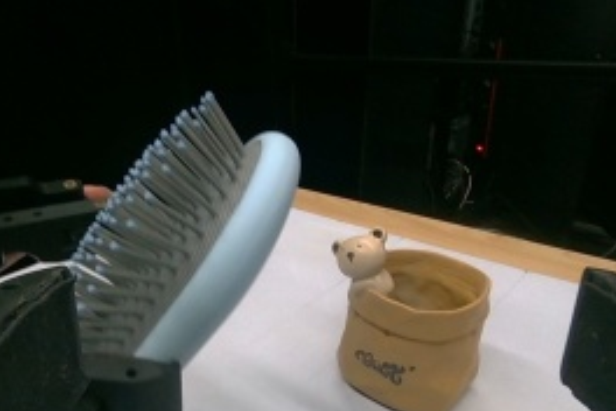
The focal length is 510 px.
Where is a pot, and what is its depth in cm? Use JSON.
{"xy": [414, 330], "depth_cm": 26.6}
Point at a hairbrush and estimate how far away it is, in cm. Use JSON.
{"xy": [194, 241], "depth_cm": 13.3}
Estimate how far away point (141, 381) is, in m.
0.120
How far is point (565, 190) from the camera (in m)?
1.532
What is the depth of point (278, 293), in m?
0.434
